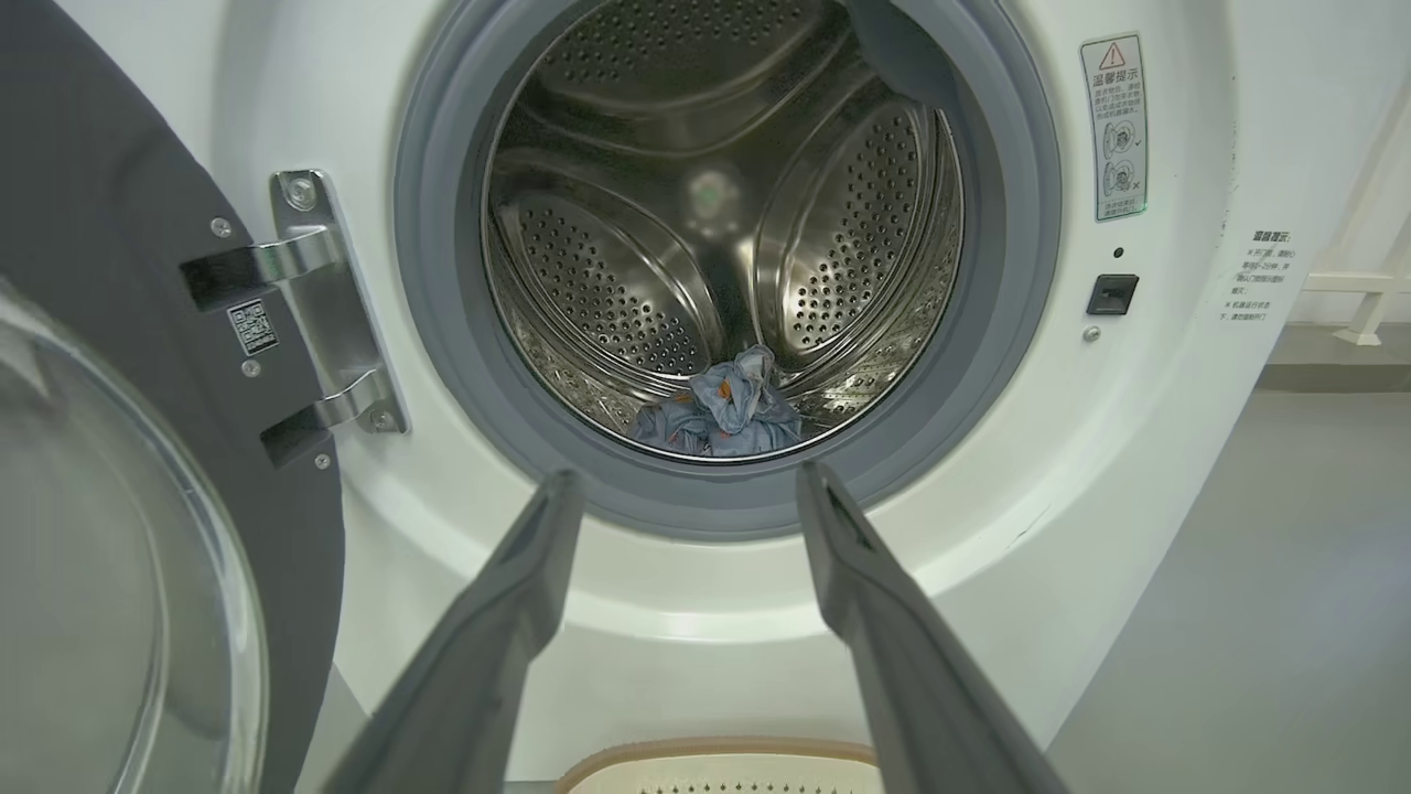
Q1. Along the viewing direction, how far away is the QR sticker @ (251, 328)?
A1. 21.6 cm

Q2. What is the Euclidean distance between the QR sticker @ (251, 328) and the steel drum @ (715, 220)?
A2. 46.1 cm

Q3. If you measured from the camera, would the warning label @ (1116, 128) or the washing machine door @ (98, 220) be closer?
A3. the washing machine door

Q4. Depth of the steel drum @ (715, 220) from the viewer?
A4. 60.0 cm

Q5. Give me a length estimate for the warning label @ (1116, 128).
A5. 8.3 cm

